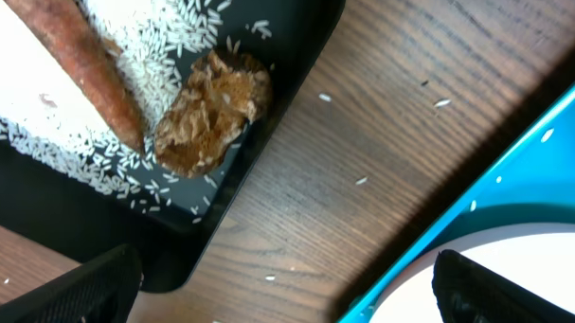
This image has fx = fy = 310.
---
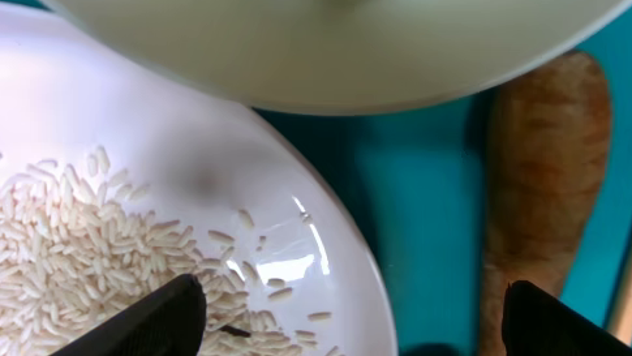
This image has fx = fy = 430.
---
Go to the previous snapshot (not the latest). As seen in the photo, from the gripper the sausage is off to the left.
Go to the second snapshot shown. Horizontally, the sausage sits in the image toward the right.
